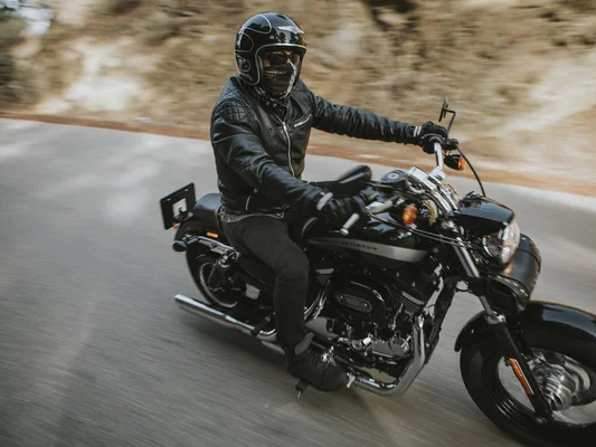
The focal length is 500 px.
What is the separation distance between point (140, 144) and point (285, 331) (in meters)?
4.98

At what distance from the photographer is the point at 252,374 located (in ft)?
9.20

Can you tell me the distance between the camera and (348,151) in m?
6.66

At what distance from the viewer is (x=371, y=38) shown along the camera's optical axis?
904 centimetres

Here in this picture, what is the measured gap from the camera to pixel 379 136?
2.96 meters

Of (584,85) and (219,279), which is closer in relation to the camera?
(219,279)

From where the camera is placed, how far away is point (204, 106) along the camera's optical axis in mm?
9647

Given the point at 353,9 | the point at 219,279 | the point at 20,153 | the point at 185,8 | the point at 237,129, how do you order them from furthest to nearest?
the point at 185,8 > the point at 353,9 > the point at 20,153 > the point at 219,279 > the point at 237,129

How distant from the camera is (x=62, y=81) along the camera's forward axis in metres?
11.7

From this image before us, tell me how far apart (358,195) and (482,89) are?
21.0ft

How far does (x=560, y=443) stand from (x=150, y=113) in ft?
30.4

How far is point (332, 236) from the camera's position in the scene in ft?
7.75

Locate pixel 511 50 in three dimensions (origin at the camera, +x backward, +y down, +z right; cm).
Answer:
(-765, -266, 329)

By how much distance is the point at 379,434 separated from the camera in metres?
2.39

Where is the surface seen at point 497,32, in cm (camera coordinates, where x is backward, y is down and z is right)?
(-785, -301, 314)

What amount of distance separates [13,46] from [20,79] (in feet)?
4.85

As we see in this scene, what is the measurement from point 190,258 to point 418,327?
1574 millimetres

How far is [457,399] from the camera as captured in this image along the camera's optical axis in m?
2.58

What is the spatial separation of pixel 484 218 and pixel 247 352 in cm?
165

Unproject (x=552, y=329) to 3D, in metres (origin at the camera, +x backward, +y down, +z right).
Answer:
(-2.03, 0.43, 1.04)

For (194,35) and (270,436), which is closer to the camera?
(270,436)

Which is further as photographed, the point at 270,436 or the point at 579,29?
the point at 579,29

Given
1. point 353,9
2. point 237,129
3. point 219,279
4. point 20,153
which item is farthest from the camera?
point 353,9
